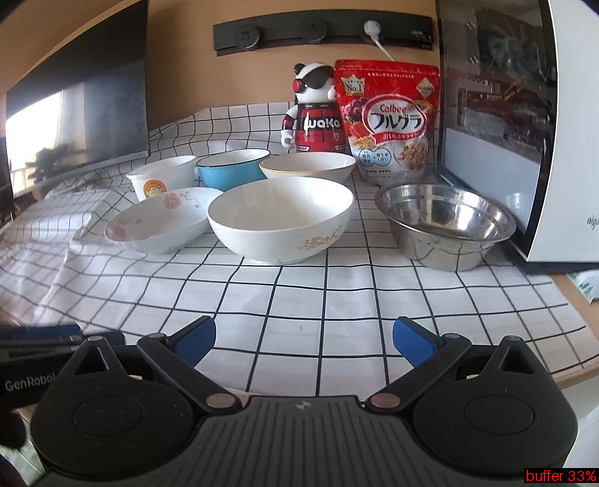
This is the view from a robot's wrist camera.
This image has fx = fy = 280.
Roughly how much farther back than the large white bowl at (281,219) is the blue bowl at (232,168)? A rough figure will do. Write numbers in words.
six centimetres
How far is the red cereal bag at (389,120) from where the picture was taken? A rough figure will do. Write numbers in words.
forty-seven centimetres
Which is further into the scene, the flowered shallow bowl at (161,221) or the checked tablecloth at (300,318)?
the flowered shallow bowl
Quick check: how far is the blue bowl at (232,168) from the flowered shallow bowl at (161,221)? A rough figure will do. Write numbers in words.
fifteen centimetres
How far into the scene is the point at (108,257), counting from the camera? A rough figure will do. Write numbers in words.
thirty-two centimetres
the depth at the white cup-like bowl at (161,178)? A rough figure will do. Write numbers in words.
forty-three centimetres
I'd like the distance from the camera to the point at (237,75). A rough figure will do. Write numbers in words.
fifty-five centimetres
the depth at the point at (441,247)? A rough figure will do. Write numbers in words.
twenty-six centimetres
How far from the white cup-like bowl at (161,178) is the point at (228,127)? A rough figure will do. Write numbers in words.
twenty-six centimetres
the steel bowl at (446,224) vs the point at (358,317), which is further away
the steel bowl at (446,224)
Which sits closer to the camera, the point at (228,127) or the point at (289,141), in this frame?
the point at (289,141)
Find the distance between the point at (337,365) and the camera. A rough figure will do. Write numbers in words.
nineteen centimetres
